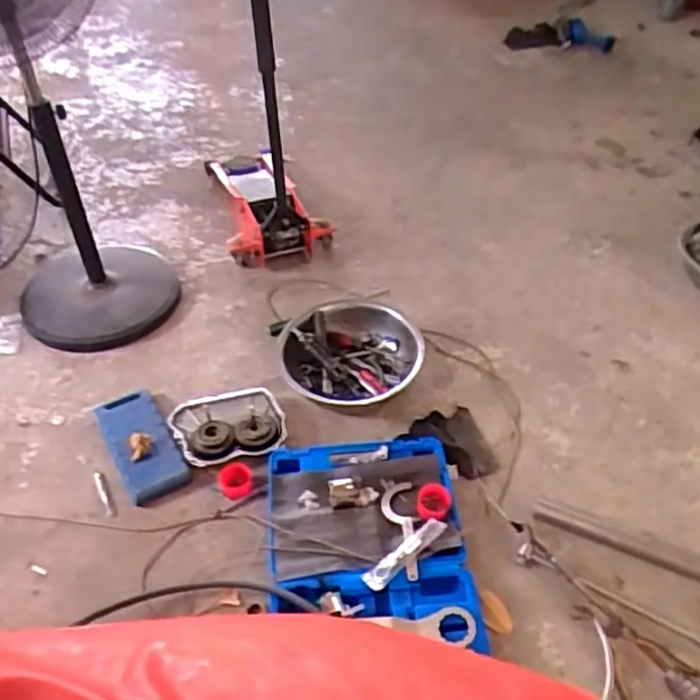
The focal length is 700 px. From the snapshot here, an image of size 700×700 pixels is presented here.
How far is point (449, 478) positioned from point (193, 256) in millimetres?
1167

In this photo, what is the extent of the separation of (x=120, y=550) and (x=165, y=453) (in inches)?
9.64

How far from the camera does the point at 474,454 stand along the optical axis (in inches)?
66.86

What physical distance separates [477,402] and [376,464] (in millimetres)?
380

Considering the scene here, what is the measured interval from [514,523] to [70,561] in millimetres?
954

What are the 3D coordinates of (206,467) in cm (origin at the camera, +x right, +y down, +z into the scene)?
(-33.4, 27.3, 163.4)

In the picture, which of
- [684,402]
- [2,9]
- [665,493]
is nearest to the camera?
[2,9]

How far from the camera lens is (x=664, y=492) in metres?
1.647

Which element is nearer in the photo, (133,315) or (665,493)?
(665,493)

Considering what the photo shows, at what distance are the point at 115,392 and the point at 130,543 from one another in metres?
0.455

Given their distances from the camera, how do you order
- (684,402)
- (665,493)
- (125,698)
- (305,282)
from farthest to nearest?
(305,282) → (684,402) → (665,493) → (125,698)

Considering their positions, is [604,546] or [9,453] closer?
[604,546]

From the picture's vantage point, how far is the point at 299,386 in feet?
5.866

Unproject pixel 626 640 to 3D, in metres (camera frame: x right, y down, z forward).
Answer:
(0.527, 0.555, 1.341)

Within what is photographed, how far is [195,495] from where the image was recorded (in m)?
1.597

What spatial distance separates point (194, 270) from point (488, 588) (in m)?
1.336

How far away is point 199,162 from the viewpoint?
2500mm

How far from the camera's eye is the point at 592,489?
1617 mm

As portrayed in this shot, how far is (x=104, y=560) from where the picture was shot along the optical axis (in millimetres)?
1481

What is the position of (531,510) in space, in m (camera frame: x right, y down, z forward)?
(0.401, 0.353, 1.550)

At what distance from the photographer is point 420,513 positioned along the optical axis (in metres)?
1.533

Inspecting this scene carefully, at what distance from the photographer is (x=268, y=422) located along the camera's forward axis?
1696 mm

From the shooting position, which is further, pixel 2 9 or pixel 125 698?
pixel 2 9
